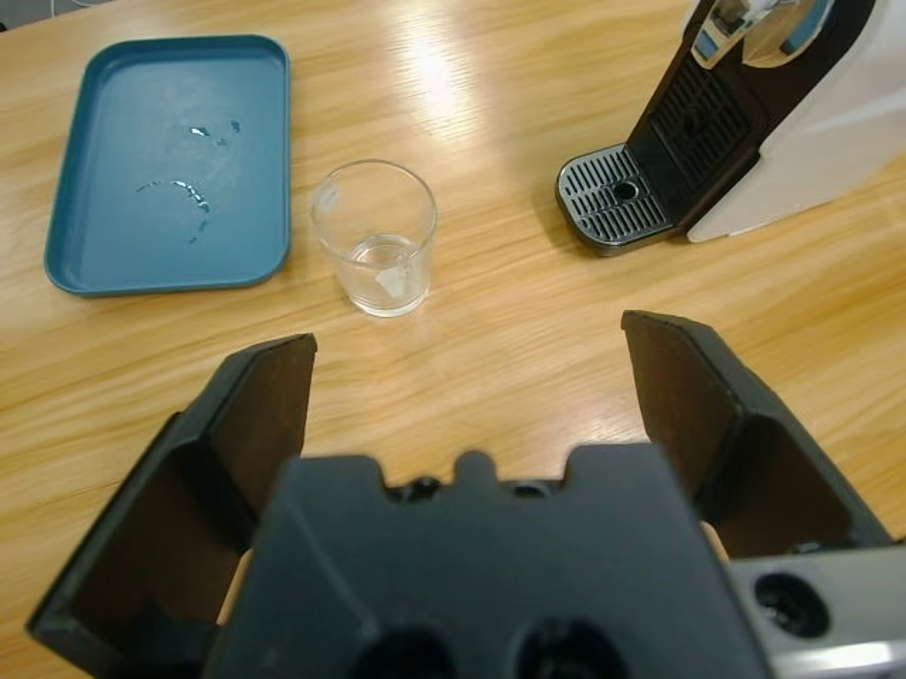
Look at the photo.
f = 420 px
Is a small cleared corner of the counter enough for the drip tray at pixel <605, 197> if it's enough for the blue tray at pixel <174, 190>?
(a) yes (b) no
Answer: a
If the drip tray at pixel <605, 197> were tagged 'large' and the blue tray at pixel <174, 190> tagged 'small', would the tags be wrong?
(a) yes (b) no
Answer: a
